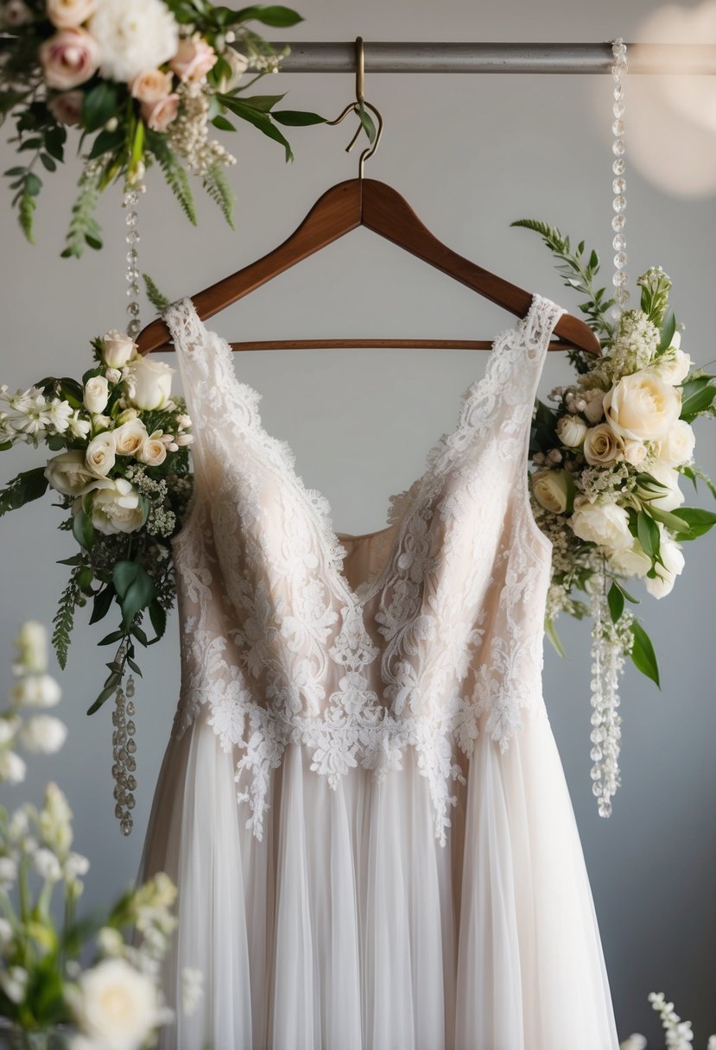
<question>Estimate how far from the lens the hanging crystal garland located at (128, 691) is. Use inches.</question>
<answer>Its depth is about 58.8 inches.</answer>
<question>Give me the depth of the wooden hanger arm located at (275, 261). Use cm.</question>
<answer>142.5 centimeters, roughly.</answer>
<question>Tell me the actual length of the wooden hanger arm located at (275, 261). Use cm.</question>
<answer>Around 25.3 centimeters, longest side.</answer>
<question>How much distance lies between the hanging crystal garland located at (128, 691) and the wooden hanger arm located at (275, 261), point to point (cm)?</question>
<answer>Estimated: 44.5 centimeters.</answer>
